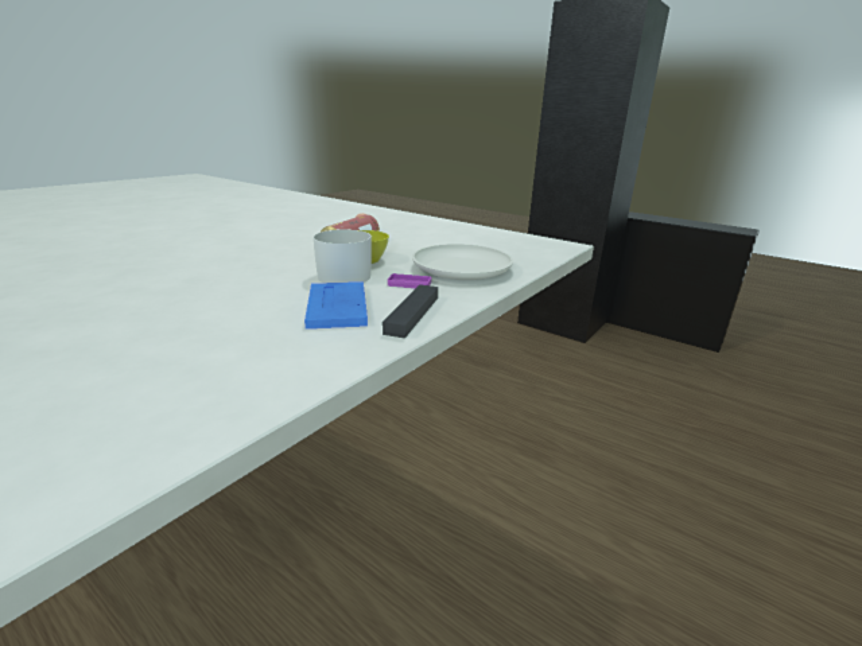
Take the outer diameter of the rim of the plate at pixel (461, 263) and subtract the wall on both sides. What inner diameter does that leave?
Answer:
0.17 m
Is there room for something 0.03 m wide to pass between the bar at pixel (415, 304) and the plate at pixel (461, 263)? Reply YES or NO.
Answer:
YES
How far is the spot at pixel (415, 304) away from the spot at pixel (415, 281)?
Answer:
0.13 m
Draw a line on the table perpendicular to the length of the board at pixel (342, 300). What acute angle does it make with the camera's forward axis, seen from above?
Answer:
80°
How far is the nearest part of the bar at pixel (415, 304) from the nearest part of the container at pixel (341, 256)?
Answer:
0.10 m
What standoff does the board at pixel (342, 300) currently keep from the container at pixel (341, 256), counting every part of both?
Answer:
0.02 m
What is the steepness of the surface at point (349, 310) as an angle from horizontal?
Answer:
0°
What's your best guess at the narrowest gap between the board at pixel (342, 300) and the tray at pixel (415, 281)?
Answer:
0.04 m
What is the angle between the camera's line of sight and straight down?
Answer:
65°
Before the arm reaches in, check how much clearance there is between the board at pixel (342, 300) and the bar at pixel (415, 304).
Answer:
0.03 m
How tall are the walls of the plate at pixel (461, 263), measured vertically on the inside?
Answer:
0.02 m
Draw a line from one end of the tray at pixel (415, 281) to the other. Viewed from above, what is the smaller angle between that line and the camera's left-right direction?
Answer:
11°
